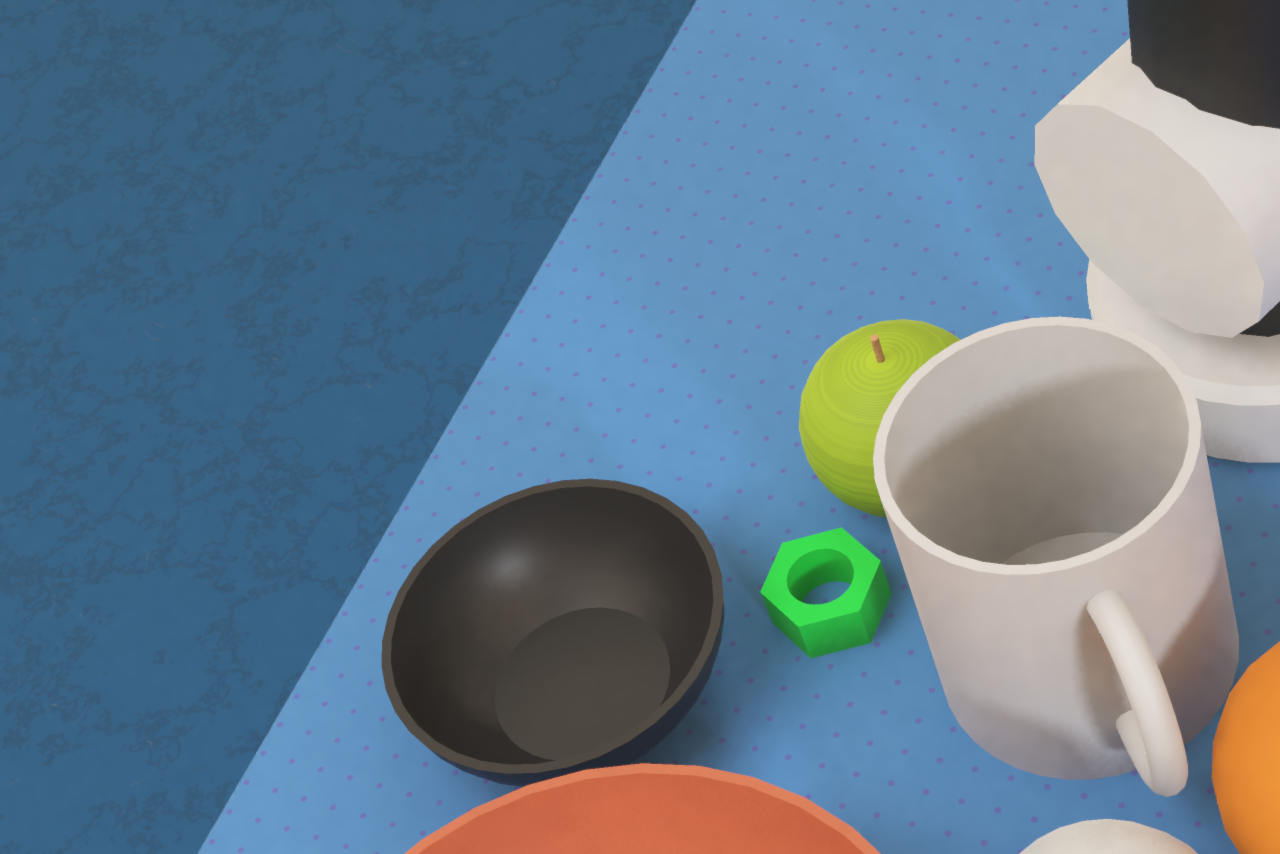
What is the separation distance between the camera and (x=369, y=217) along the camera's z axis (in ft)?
6.97

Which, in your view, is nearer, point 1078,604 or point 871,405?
point 1078,604

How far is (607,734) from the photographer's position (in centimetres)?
79.8

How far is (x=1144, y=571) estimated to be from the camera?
2.250 ft

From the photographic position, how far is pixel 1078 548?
0.80 metres

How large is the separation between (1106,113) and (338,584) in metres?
1.23

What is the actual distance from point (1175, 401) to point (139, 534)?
136.3 centimetres

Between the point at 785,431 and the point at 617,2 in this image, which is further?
the point at 617,2

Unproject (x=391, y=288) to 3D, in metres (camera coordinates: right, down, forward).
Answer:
(-0.191, -0.107, 2.067)

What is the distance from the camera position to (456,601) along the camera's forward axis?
2.703 feet

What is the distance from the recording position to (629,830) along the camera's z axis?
730mm

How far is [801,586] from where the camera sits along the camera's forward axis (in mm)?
811

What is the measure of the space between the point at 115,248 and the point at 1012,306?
1.43 meters

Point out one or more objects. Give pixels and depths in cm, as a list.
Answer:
- mug (1052, 487): 78.1 cm

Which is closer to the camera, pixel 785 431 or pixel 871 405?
pixel 871 405

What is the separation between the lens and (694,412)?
2.870 feet

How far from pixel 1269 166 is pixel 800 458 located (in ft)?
0.64

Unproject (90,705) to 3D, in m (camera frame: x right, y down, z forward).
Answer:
(-0.385, 0.195, 1.881)
